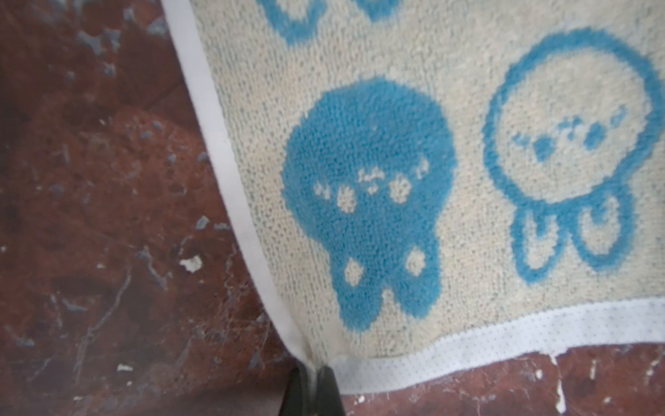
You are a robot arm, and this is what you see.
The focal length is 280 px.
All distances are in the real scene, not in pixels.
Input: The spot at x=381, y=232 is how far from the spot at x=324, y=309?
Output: About 29 millimeters
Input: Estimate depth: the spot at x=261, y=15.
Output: About 75 millimeters
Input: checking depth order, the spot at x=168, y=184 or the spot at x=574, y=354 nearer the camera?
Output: The spot at x=168, y=184
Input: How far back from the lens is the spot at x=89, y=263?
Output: About 81 millimeters
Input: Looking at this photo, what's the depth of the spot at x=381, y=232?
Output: About 86 millimeters
